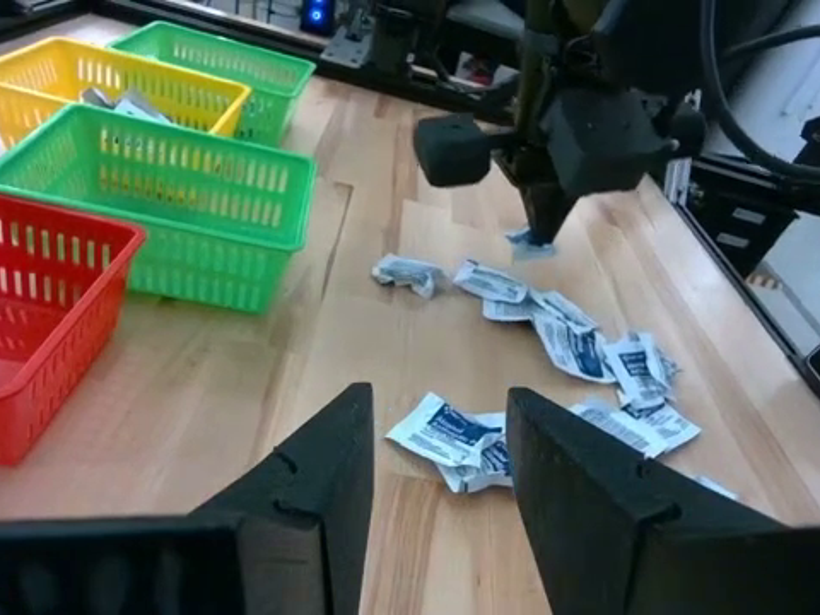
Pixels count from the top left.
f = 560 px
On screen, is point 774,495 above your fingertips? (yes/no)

No

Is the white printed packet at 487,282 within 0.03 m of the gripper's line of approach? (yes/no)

No

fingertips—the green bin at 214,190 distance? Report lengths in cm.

31.5 cm

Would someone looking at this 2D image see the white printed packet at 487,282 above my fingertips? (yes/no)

Yes

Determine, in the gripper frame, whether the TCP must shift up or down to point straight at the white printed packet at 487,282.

Down

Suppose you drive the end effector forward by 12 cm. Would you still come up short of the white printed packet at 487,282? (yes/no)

Yes

